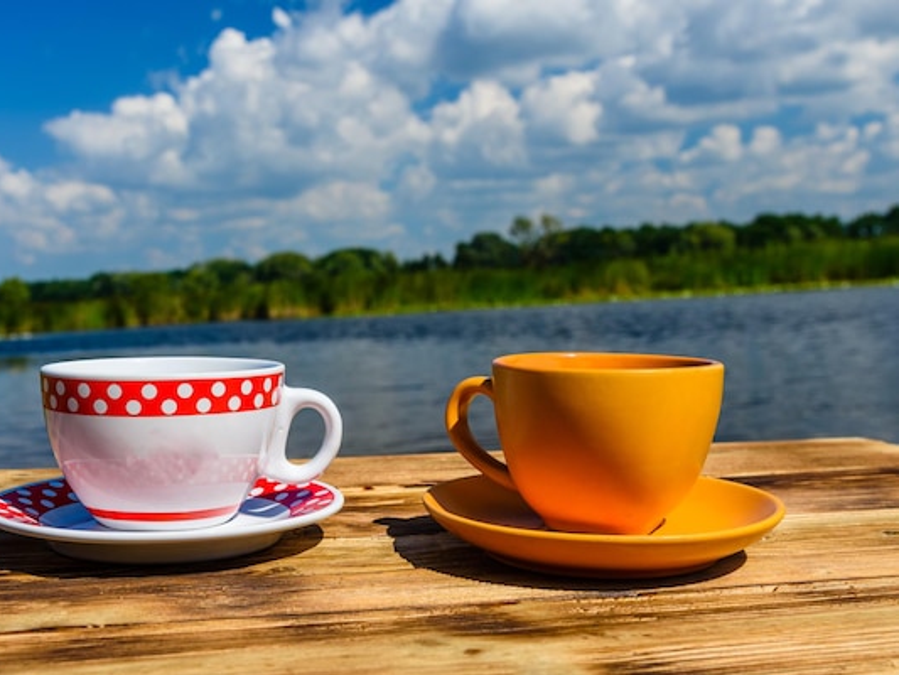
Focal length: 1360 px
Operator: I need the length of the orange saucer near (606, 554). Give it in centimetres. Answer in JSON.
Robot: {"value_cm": 14}
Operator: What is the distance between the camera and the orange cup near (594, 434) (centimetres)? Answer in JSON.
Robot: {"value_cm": 55}
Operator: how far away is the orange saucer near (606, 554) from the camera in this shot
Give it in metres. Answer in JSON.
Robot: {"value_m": 0.53}
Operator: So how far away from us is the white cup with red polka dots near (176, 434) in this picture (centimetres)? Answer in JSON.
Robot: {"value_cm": 56}
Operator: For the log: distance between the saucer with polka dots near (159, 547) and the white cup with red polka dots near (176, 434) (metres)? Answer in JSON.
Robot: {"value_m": 0.05}
